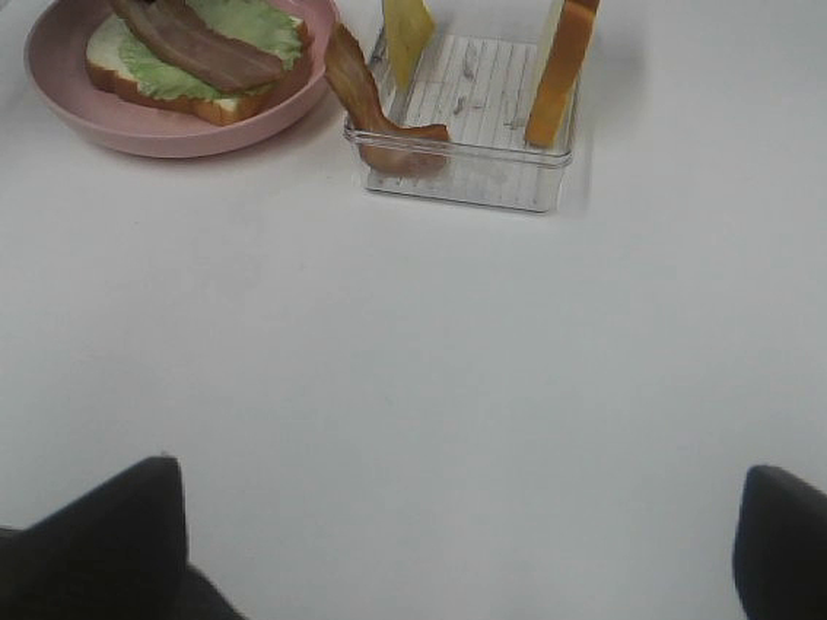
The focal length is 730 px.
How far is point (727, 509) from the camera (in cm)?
34.1
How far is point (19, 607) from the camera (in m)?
0.076
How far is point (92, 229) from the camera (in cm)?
43.0
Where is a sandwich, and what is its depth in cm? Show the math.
Position in the image: (215, 62)
Edge pixels: (85, 62), (308, 62)
Apparent size = 308 - 85 = 223 px
True size ≈ 14.3 cm
Distance from the camera = focal length × true size / apparent size = 730 × 14.3 / 223 = 46.8 cm
